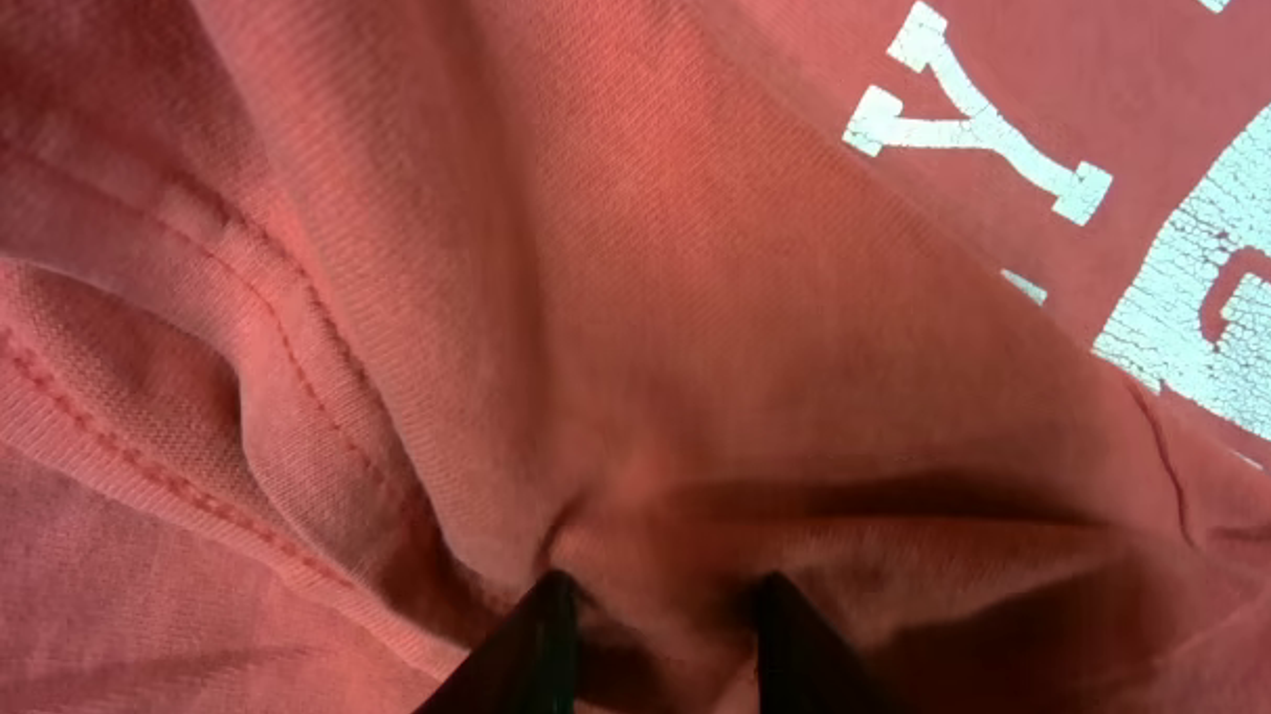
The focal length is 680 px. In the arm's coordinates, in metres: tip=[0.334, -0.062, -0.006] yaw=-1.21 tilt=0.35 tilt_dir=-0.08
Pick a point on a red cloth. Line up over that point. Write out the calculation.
Red cloth: pixel (486, 310)
Spot straight below the gripper: (662, 603)
Error right in the image ≈ -0.024 m
Error up in the image ≈ 0.042 m
Image right, in the arm's axes = (cos(yaw), sin(yaw)) = (cos(-1.21), sin(-1.21)) = (0.353, -0.936)
Image up, in the arm's axes = (-sin(yaw), cos(yaw)) = (0.936, 0.353)
Move = error right * image right + error up * image up = -0.024 * (0.353, -0.936) + 0.042 * (0.936, 0.353) = (0.031, 0.037) m
Goal = tip + move = (0.334, -0.062) + (0.031, 0.037) = (0.365, -0.025) m
Distance to move = sqrt(0.031^2 + 0.037^2) = 0.048 m
Lined up before the move (within 0.02 m)? 0.048 >= 0.02, so no
